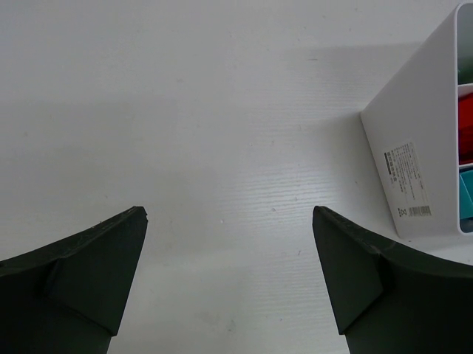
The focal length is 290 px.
measured fingertip distance to the containers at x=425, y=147 = 17.4 cm
